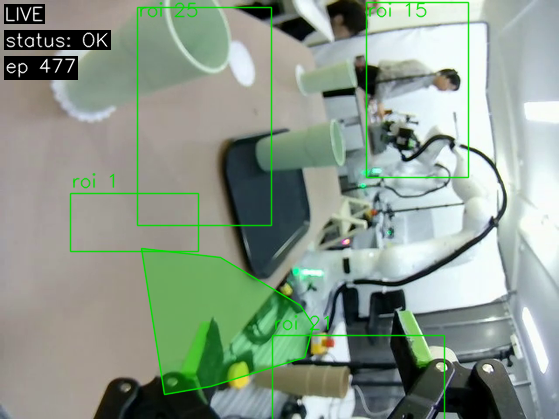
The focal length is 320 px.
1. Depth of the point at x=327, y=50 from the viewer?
About 2.785m
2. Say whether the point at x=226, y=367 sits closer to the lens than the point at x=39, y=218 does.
No
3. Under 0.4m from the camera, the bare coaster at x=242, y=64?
No
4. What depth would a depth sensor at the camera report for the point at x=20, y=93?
About 0.209m
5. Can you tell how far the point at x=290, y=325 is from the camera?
About 1.049m
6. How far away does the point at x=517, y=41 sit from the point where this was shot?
About 2.395m
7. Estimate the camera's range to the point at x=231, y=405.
About 0.685m
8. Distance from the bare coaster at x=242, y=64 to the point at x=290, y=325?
About 0.827m
